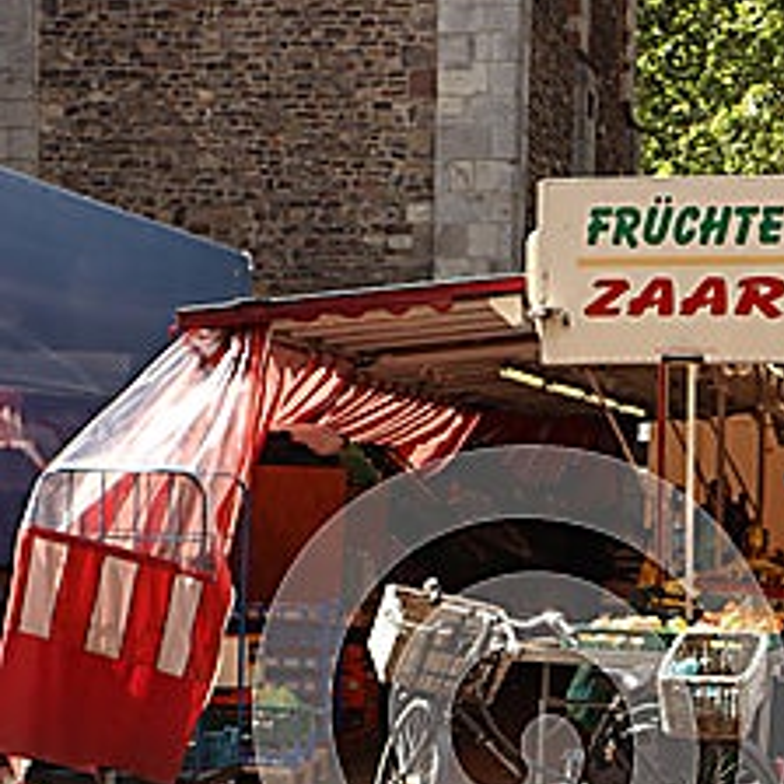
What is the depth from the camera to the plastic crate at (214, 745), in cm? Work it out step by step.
Edge pixels: (203, 719), (203, 779)
Actual size across the line of sight ≈ 29.3 cm
Apparent size = 779 - 719 = 60 px
Focal length ≈ 2140 px
Distance from the camera = focal length · actual size / apparent size = 2140 · 29.3 / 60 = 1045.0 cm
